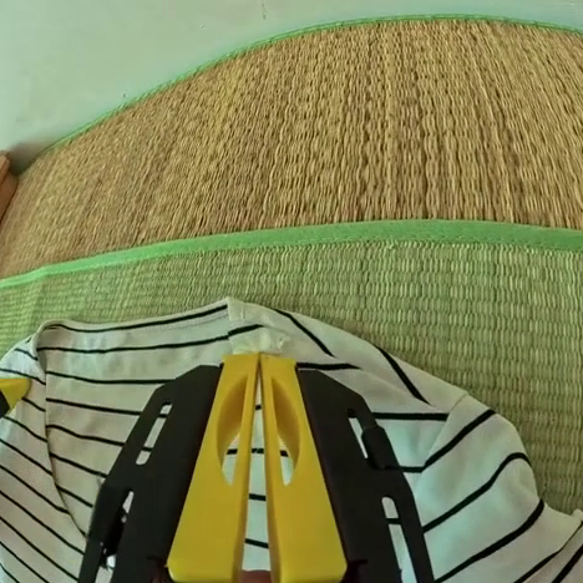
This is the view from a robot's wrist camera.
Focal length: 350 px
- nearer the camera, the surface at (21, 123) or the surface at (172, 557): The surface at (172, 557).
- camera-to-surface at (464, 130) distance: 21.1 cm.
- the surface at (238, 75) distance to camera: 33.1 cm.
